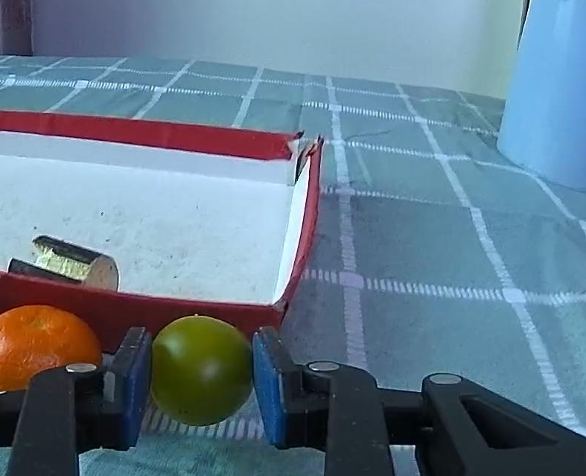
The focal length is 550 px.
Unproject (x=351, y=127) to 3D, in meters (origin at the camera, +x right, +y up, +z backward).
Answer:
(0.056, 0.101, -0.507)

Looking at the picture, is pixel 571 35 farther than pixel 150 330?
Yes

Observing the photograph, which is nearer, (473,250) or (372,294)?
(372,294)

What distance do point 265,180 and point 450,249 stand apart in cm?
12.8

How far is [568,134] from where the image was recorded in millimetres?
442

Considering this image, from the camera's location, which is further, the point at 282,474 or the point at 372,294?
the point at 372,294

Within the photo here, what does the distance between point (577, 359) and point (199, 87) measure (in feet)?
1.573

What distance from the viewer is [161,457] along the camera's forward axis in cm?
17.0

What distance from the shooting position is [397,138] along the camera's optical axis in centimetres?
49.9

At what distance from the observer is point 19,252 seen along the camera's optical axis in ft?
0.866

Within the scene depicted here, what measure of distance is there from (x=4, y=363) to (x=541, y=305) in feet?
0.844

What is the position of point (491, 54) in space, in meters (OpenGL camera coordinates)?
(0.420, 0.365, -1.051)

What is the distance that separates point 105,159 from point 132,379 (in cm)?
29.8

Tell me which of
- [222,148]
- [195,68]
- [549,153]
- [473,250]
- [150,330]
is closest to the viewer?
[150,330]

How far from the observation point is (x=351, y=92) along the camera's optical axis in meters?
0.643

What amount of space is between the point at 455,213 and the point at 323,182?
94mm

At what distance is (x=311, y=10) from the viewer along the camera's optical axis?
3.688ft

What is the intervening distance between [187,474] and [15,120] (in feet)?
1.018

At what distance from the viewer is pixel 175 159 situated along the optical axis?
366 millimetres

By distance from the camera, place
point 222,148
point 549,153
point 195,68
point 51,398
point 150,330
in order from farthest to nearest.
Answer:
point 195,68, point 549,153, point 222,148, point 150,330, point 51,398

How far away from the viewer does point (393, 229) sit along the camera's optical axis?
0.338 meters

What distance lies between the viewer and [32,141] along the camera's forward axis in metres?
0.368

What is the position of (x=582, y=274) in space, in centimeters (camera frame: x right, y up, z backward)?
(18.1, -2.4, -31.2)
